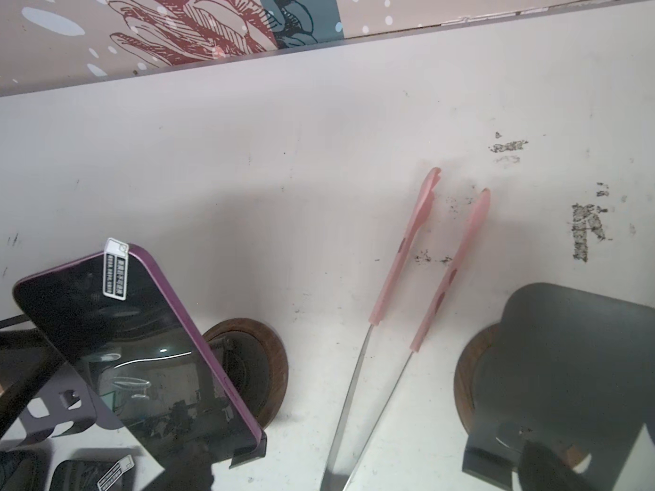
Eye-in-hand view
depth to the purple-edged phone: 17.1 cm
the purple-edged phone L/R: left
